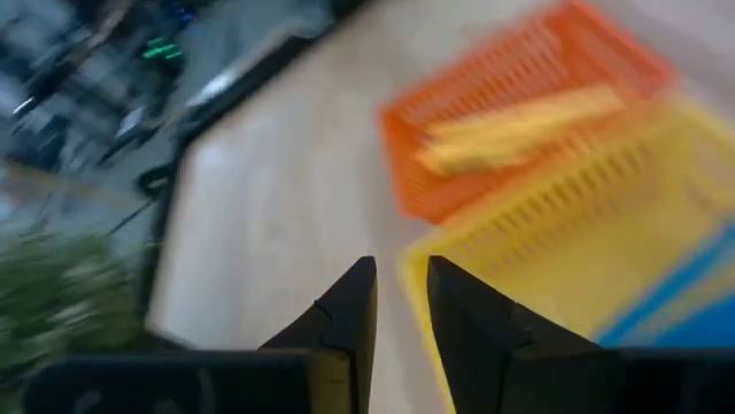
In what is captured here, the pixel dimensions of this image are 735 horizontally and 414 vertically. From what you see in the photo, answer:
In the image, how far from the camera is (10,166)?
3454mm

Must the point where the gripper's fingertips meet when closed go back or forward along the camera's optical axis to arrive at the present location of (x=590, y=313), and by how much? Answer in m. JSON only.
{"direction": "forward", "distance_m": 0.084}

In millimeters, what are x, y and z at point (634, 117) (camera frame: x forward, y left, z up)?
(177, -127, 44)

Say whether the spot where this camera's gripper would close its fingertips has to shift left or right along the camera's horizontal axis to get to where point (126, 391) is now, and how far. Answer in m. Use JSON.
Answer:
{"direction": "left", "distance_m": 0.034}

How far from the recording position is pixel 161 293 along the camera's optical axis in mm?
445

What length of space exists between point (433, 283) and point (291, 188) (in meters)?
0.331

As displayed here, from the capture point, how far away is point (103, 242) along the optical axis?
10.95 inches

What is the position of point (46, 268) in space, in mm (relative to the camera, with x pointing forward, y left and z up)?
(220, 194, -35)

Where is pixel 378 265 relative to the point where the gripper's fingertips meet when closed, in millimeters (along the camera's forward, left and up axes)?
(178, 4, -23)

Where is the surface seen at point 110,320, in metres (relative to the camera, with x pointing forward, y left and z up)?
(0.229, 0.162, -0.068)

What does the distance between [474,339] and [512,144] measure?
21.2 cm

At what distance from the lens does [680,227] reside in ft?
0.623

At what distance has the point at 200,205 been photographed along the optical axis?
1.664ft

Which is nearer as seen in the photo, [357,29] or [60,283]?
[60,283]

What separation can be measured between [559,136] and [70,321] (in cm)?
31.2

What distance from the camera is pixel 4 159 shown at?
3.426 m

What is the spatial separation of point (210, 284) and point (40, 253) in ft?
0.606

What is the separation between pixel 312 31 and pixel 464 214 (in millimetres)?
466

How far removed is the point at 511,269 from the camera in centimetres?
22.7

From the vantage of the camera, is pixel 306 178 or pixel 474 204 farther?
pixel 306 178

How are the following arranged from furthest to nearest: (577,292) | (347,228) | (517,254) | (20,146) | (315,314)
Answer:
(20,146), (347,228), (517,254), (577,292), (315,314)

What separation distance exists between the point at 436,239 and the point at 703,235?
131 millimetres

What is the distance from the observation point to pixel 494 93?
0.283 m

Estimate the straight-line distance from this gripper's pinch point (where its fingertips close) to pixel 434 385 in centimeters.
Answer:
14.0

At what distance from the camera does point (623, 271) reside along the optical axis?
0.194 metres

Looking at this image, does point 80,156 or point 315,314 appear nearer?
point 315,314

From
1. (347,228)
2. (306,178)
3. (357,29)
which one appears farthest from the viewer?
(357,29)
